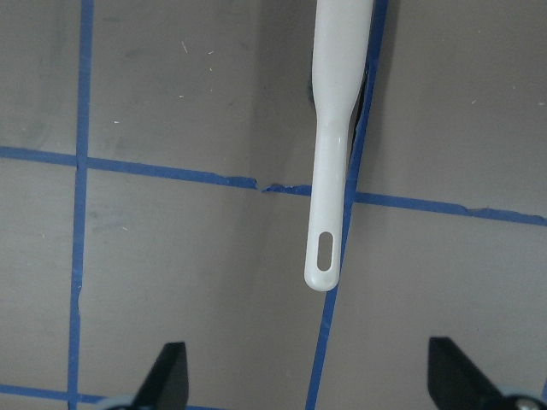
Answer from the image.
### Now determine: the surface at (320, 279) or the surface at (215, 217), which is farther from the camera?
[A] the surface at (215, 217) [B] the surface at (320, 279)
[A] the surface at (215, 217)

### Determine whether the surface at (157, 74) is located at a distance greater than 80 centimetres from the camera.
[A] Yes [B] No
[B] No

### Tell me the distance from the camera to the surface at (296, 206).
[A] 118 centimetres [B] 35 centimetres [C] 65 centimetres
[B] 35 centimetres

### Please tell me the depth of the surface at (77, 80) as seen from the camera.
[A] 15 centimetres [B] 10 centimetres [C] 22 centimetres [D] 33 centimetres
[D] 33 centimetres

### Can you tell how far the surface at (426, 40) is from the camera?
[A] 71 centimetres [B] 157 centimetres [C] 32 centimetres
[C] 32 centimetres

